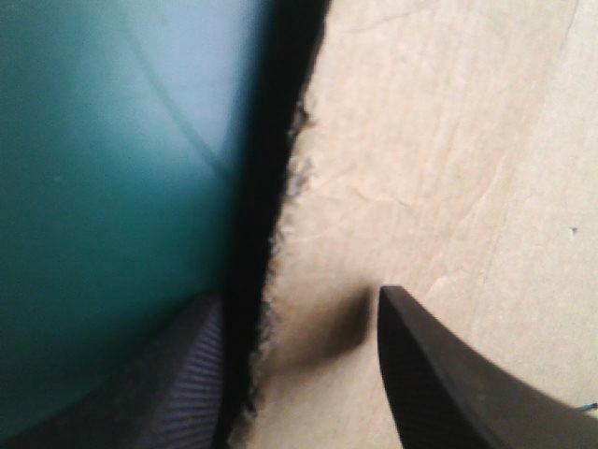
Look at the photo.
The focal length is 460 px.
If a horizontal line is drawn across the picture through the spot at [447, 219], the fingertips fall below it.
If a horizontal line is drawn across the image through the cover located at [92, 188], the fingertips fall below it.
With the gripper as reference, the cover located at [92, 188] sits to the left.
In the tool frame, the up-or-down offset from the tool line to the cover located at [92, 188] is 4 cm up.
